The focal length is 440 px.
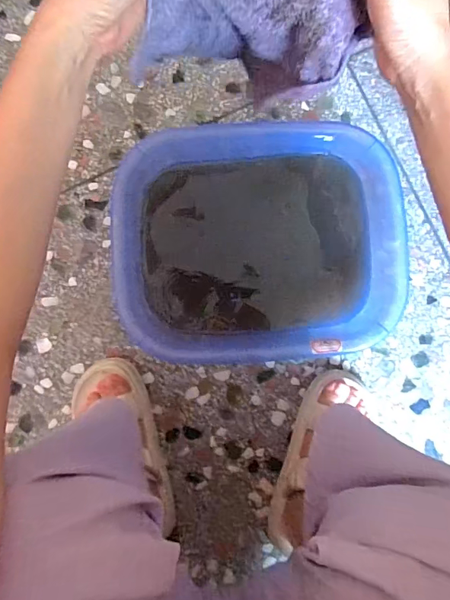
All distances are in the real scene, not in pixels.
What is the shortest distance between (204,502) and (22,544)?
465 millimetres

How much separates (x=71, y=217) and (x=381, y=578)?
0.560m

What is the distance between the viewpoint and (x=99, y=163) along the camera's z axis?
64.3 cm

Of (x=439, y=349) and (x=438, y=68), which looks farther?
(x=439, y=349)

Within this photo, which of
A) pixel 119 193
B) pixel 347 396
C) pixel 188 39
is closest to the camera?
pixel 188 39

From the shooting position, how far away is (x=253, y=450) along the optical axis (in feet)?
2.191

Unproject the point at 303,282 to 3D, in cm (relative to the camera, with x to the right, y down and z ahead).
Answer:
(11.6, -2.9, 66.0)

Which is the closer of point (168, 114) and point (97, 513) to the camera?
point (97, 513)

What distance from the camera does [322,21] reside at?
0.323 m

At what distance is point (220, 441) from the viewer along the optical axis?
66.9cm

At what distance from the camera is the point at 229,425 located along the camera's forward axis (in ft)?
2.190

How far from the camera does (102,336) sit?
0.654 meters

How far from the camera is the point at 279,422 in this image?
2.184 feet

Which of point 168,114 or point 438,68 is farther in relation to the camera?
point 168,114

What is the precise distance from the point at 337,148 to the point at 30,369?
0.530m

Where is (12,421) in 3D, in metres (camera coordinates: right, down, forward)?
(-0.302, 0.168, 0.656)

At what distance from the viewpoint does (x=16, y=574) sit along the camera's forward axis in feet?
0.737

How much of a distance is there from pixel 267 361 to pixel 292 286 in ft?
0.377

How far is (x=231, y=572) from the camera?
26.73 inches

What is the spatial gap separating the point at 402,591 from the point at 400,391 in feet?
1.456

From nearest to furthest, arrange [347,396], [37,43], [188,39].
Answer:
[37,43] < [188,39] < [347,396]

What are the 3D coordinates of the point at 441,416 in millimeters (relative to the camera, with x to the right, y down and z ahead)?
(317, 166, 678)

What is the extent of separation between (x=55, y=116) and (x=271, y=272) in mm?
408
